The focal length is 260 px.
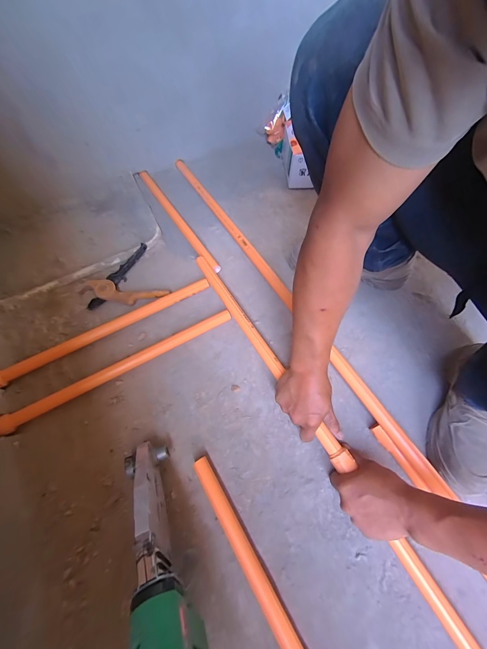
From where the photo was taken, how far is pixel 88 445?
18.66 inches

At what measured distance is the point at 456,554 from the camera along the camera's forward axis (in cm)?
29.8

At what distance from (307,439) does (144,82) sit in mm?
944

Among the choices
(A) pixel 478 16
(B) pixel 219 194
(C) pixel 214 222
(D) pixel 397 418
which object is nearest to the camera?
(A) pixel 478 16

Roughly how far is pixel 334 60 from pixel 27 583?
73.7cm

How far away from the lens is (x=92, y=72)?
63.3cm

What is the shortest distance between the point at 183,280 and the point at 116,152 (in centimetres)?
44.6

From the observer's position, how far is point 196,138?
83.9cm

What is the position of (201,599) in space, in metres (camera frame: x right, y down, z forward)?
(-0.061, 0.400, 0.381)

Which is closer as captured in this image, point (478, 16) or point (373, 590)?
point (478, 16)

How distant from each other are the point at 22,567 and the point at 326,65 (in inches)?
28.60

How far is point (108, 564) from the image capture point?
15.63 inches

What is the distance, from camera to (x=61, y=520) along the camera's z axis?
0.415 meters

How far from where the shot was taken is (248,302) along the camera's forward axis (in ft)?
2.057

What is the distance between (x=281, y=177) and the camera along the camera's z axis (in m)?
0.859

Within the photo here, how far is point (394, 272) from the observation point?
1.943ft

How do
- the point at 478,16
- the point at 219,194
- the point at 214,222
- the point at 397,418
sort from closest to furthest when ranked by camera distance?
1. the point at 478,16
2. the point at 397,418
3. the point at 214,222
4. the point at 219,194

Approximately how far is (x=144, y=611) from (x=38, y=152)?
0.937m

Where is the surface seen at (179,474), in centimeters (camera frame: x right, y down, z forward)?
(-11.0, 26.0, 45.6)

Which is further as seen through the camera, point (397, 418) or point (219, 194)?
point (219, 194)

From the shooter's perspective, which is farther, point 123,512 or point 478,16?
point 123,512

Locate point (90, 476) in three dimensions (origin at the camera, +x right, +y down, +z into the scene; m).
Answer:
(-0.261, 0.261, 0.450)

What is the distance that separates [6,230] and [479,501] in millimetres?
1226
